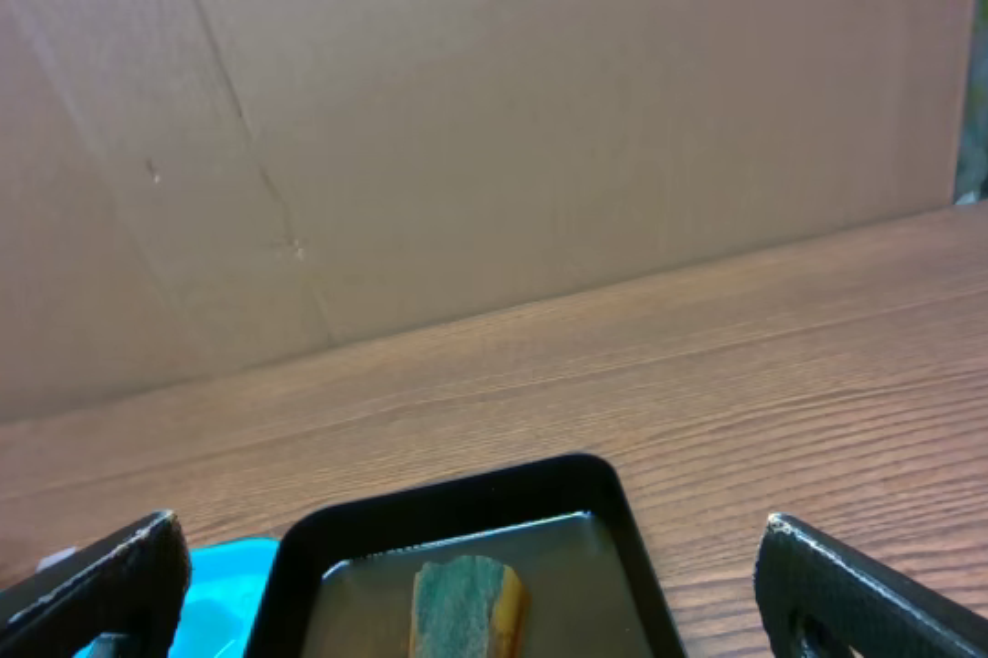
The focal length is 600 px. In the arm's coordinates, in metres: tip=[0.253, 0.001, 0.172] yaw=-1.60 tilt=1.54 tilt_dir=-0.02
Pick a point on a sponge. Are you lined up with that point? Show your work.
Sponge: pixel (463, 609)
Spot straight below the gripper: below the image
Gap right in the image ≈ -0.042 m
Gap up in the image ≈ 0.115 m
Image right, in the arm's axes = (cos(yaw), sin(yaw)) = (cos(-1.60), sin(-1.60)) = (-0.029, -1.000)
Image up, in the arm's axes = (-sin(yaw), cos(yaw)) = (1.000, -0.029)
Move = gap right × image right + gap up × image up = -0.042 × (-0.029, -1.000) + 0.115 × (1.000, -0.029) = (0.116, 0.039) m
Goal = tip + move = (0.253, 0.001) + (0.116, 0.039) = (0.369, 0.040) m
Distance to move = √(0.116² + 0.039²) = 0.122 m
Lined up (within 0.02 m)? 0.122 ≥ 0.02, so no
